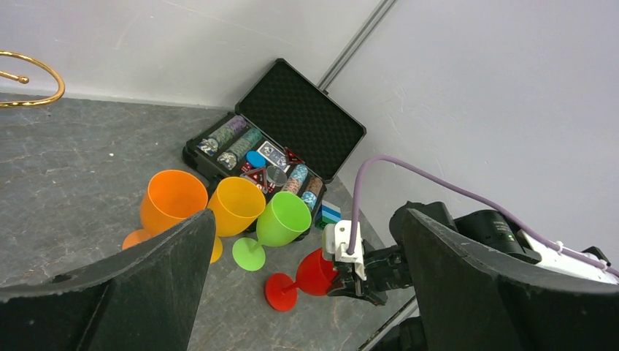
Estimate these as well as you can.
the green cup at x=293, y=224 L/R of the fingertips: Left
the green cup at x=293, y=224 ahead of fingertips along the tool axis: 21.9 cm
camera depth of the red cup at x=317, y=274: 51.1 cm
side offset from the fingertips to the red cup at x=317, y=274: Right: 0.7 cm
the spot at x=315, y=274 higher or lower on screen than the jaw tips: Lower
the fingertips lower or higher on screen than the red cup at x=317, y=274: Higher
